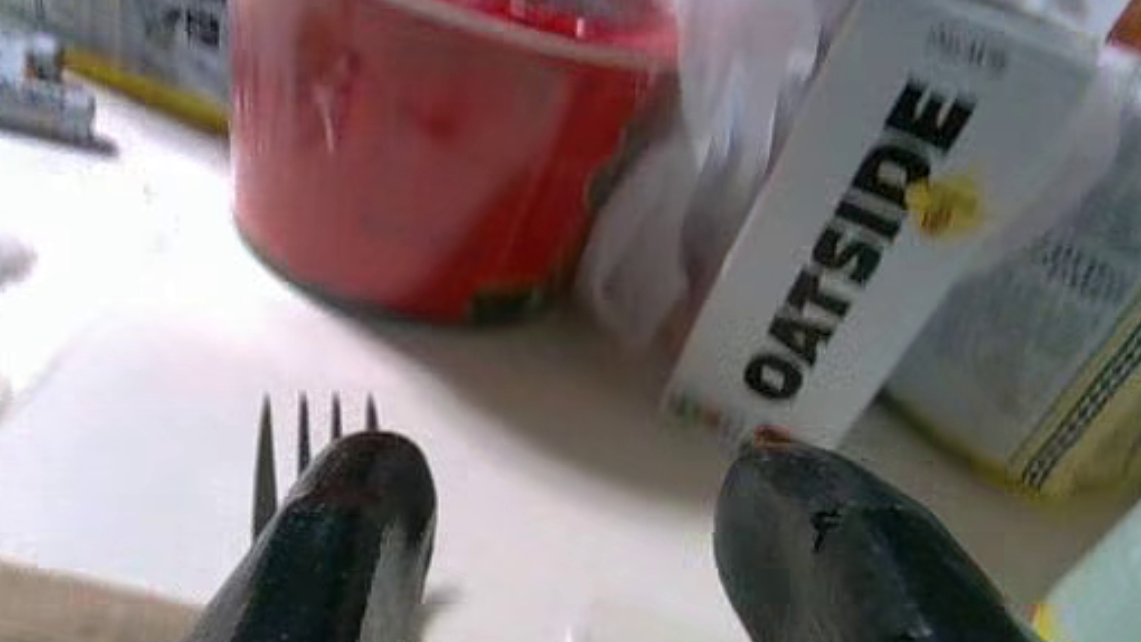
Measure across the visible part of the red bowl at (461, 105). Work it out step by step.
Physical span: about 11.5 cm
Opposite edges: (231, 105), (670, 105)
Apparent span = 670 - 231 = 439 px
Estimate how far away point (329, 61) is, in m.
0.209
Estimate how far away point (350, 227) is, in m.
0.230
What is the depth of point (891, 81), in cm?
17.8
